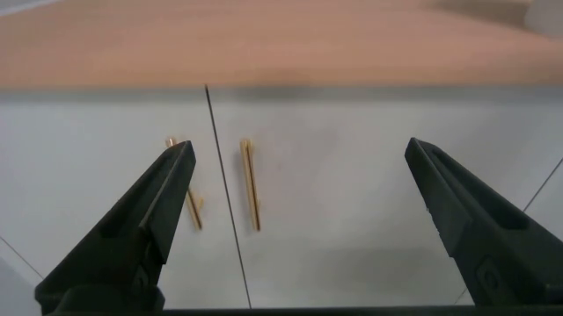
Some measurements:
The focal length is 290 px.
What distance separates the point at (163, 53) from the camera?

~30.2 cm

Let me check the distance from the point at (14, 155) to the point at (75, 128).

~10.5 cm

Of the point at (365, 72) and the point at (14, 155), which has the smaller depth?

the point at (365, 72)

